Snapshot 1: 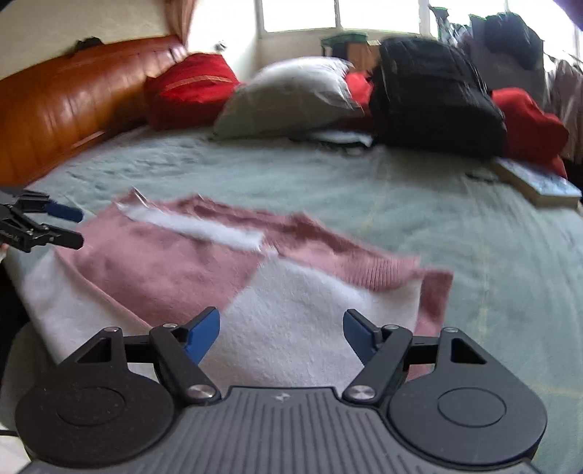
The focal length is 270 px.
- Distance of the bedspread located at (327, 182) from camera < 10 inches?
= nope
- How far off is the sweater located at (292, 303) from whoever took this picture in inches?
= 8.3
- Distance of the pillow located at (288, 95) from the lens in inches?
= 26.7
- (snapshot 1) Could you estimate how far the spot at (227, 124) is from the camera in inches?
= 29.2
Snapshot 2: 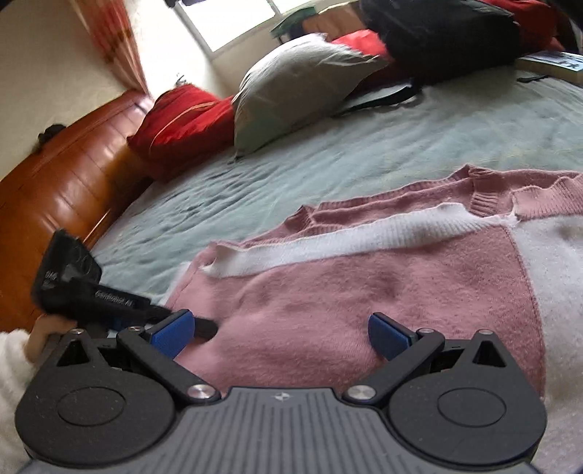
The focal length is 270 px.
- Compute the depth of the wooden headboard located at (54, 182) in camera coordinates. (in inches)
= 33.7
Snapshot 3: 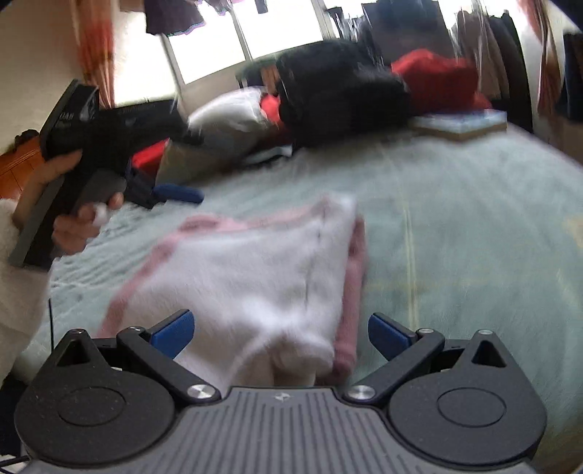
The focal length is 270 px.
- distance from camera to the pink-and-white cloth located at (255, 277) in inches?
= 7.8
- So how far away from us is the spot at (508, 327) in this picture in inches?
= 5.3
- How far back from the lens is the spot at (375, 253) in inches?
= 9.6
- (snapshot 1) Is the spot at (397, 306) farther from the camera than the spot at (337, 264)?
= nope
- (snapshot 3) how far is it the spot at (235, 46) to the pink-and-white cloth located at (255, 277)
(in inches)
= 109.5
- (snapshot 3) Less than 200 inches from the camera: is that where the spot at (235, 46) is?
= yep
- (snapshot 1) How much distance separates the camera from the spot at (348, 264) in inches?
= 9.6
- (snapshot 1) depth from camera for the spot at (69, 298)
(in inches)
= 9.3
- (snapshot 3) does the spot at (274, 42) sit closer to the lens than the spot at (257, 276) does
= nope
